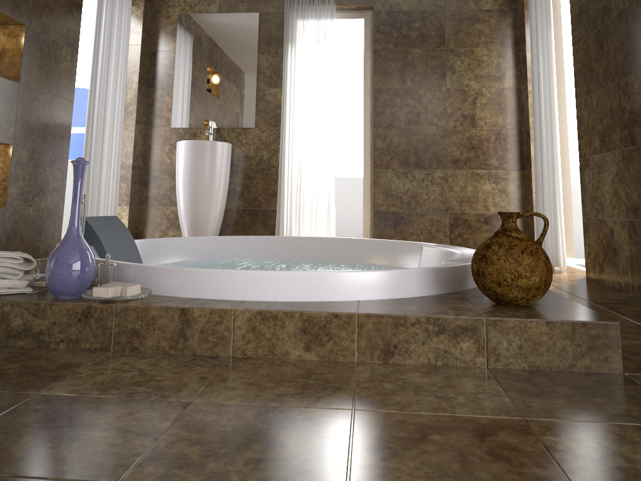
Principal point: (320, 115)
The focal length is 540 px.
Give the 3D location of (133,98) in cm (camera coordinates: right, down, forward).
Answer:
(-164, -16, 476)

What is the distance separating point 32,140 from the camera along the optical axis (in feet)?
10.8

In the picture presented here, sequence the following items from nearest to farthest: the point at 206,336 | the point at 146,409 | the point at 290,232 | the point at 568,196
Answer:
the point at 146,409
the point at 206,336
the point at 568,196
the point at 290,232

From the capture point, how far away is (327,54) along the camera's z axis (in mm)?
4856

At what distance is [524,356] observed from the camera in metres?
1.38

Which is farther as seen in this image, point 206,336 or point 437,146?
point 437,146

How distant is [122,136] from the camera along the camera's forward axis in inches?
173

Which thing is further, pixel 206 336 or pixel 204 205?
pixel 204 205

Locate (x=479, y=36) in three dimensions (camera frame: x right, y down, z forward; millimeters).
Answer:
(1407, -701, 4779)

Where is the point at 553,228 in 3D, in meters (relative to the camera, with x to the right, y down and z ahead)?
(1.57, 0.76, 3.64)

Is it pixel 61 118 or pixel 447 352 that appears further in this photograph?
pixel 61 118

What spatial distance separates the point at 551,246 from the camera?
372 cm

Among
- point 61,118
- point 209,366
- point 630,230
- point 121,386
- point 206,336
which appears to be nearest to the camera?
point 121,386

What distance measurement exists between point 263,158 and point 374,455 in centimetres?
393

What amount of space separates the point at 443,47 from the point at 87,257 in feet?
12.5

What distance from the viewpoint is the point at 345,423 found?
102 centimetres

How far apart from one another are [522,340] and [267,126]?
11.8 feet

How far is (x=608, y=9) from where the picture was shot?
117 inches

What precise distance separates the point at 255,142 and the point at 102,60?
145cm

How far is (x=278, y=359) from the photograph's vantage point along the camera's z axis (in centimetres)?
142

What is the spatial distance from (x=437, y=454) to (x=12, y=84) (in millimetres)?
3032

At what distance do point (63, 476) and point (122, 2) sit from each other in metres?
4.05

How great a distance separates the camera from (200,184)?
4.35 meters
